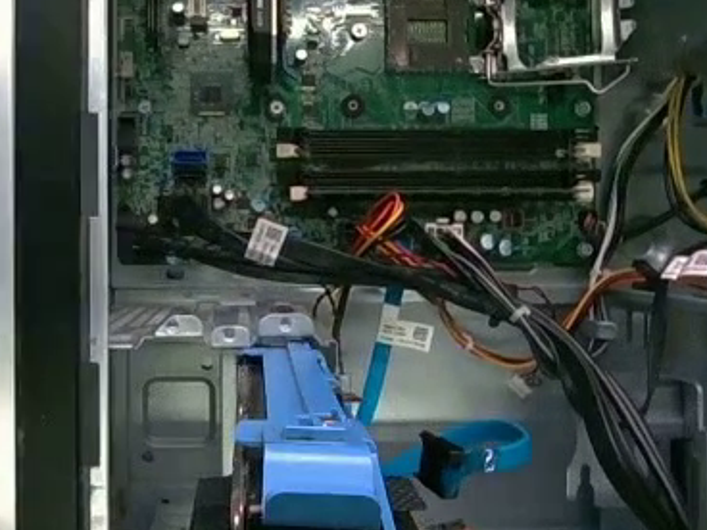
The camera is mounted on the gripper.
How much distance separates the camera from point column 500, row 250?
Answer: around 39.2 centimetres
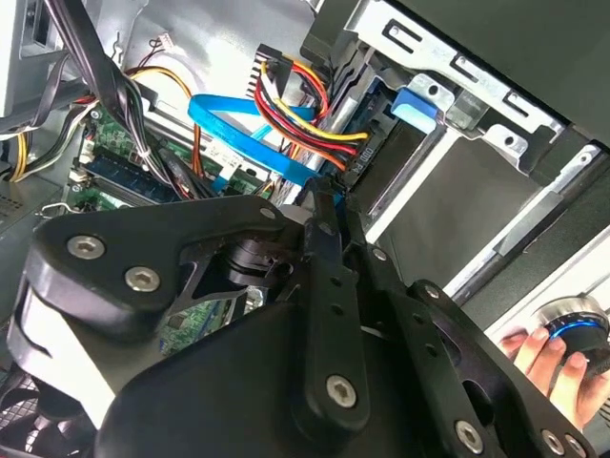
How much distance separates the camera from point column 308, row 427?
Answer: around 5.9 centimetres
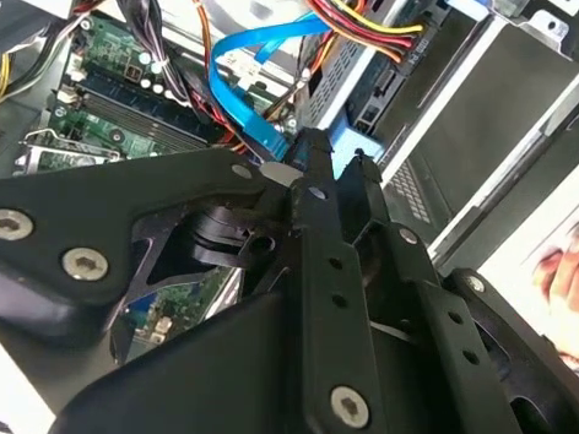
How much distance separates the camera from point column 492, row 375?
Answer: around 8.1 centimetres
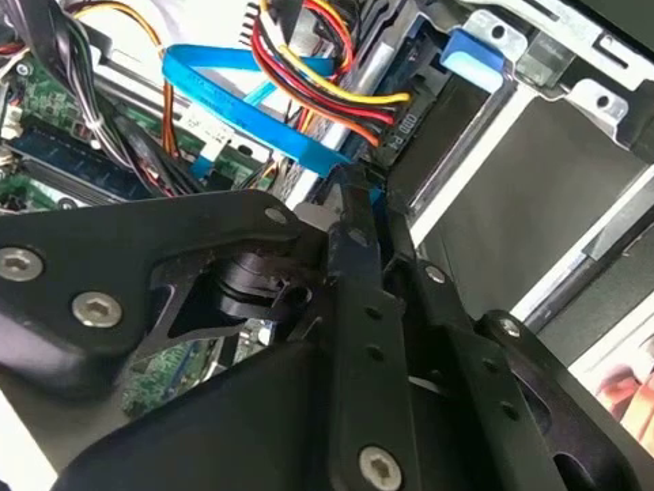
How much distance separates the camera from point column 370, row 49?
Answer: around 18.9 centimetres
